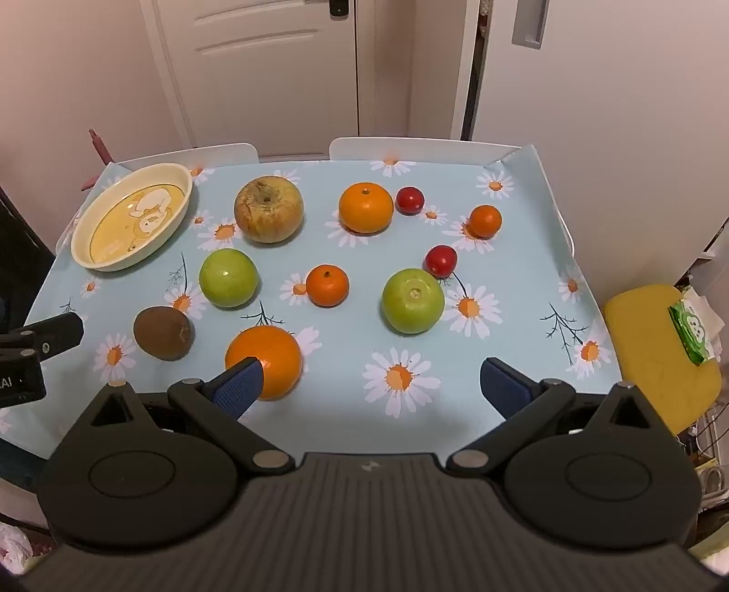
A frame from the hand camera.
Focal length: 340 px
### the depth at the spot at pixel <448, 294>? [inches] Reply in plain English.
Looking through the camera, the spot at pixel <448, 294> is about 12.6 inches away.

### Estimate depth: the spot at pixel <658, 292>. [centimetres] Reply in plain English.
The distance from the camera to the spot at pixel <658, 292> is 72.2 centimetres.

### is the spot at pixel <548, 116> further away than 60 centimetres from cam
nope

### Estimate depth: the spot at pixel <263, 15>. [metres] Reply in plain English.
The distance between the lens and the spot at pixel <263, 15> is 0.882 metres.

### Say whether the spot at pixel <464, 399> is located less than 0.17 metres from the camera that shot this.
nope

